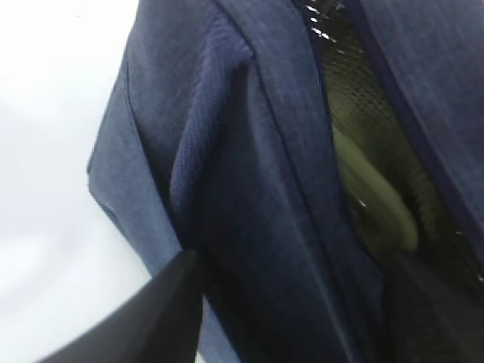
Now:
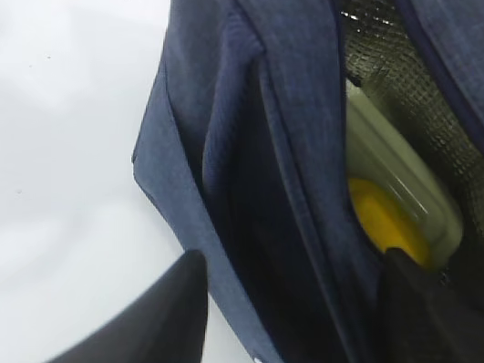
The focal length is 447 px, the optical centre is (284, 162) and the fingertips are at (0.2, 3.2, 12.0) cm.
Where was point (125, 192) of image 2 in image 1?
[81, 210]
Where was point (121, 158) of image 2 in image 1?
[76, 175]
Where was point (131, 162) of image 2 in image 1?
[86, 173]
